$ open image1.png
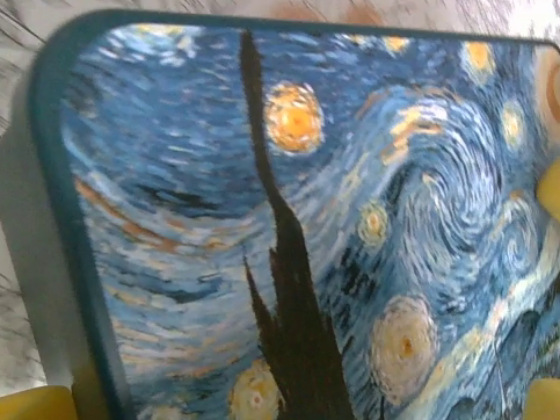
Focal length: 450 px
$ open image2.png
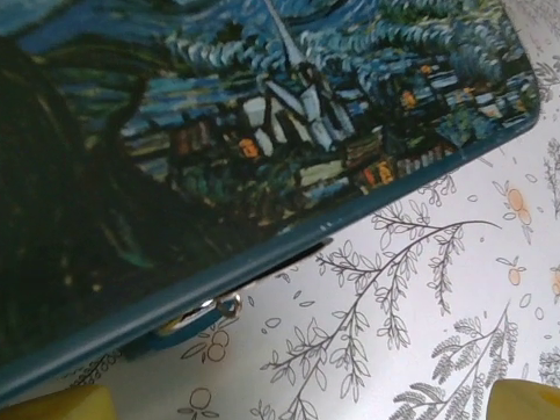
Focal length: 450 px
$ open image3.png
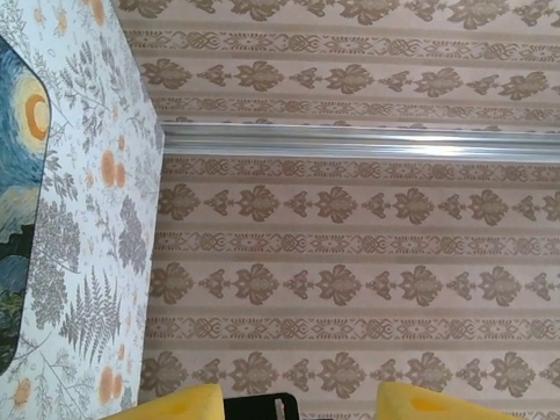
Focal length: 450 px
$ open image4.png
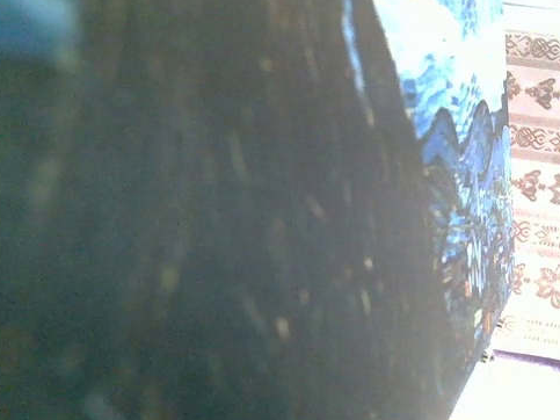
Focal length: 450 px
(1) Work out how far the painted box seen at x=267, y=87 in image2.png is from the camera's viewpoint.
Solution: Around 2.4 in.
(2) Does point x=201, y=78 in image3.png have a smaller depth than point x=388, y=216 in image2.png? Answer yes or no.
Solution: No.
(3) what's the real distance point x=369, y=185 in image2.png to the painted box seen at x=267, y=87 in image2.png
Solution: Around 0.8 in.
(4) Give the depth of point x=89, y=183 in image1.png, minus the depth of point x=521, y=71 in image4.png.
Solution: -24.5 in.
